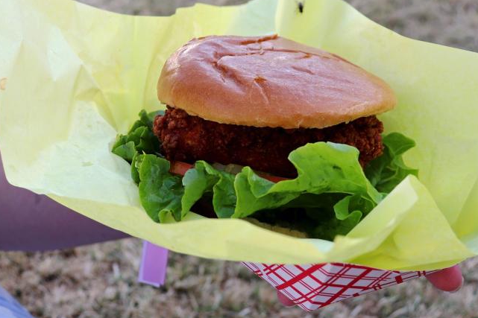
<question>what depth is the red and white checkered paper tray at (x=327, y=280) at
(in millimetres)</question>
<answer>499</answer>
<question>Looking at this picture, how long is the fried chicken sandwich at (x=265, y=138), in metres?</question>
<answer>0.142</answer>
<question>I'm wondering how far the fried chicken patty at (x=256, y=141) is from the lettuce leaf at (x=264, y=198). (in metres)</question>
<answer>0.043</answer>
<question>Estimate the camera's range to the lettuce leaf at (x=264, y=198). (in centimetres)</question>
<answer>49.8</answer>
